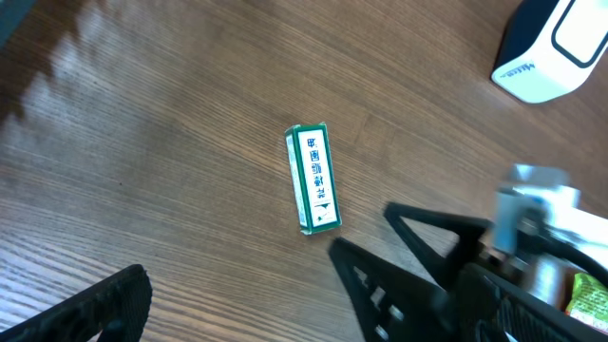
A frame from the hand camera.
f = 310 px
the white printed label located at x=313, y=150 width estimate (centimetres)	2.3
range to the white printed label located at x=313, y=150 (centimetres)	27.2
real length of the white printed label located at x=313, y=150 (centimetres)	8.3
